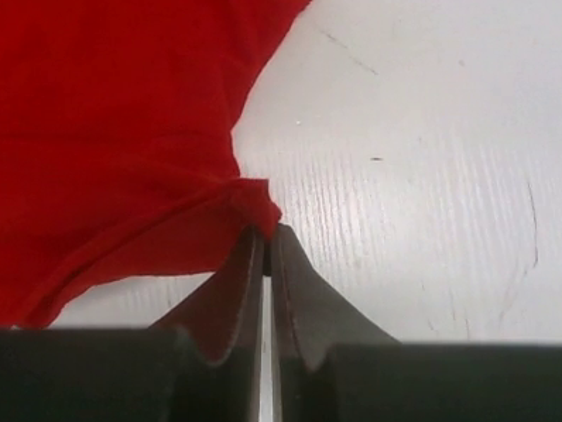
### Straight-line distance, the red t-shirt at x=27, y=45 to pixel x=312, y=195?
17.4 centimeters

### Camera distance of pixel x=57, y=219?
27.2 centimeters

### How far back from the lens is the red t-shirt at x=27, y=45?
28.7 centimeters

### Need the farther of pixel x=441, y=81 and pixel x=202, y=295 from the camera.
pixel x=441, y=81

